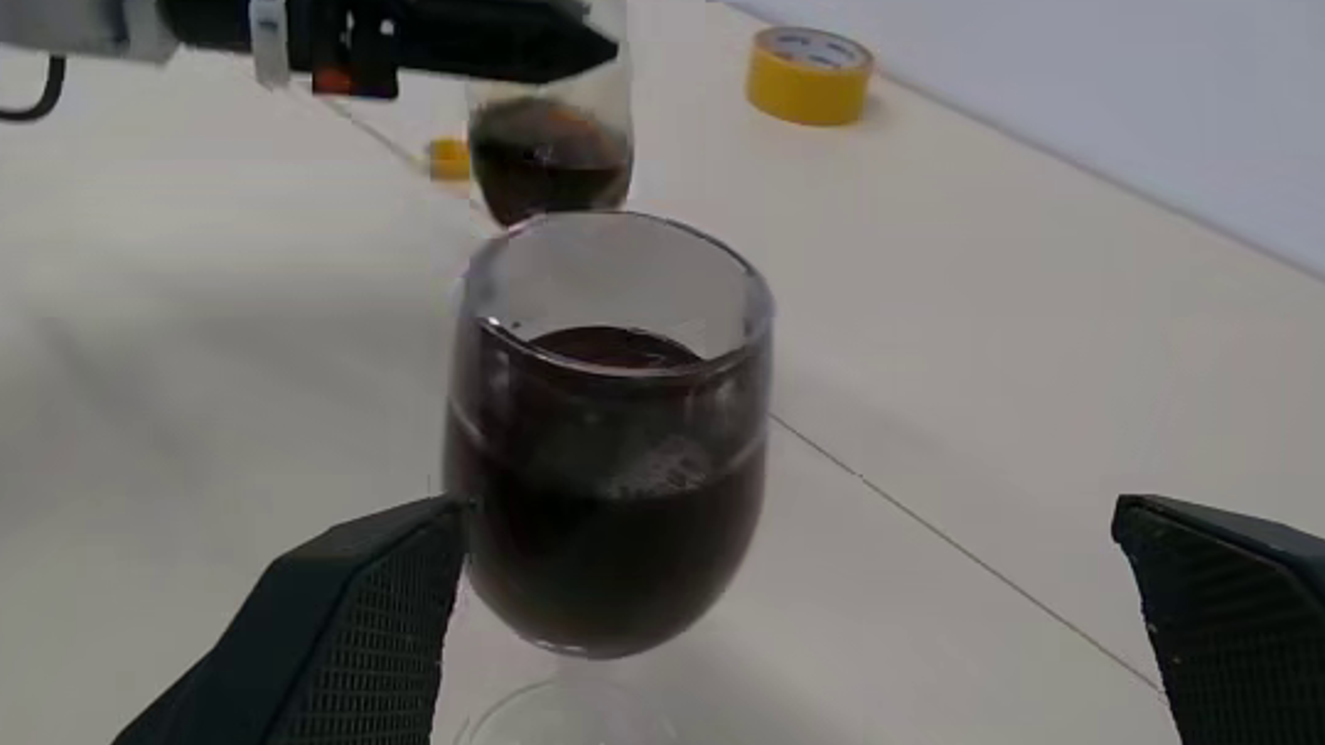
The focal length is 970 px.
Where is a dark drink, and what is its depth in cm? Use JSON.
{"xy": [610, 485], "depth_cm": 18.9}
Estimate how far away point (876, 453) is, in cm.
42.8
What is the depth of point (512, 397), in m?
0.185
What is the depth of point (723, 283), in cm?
21.2
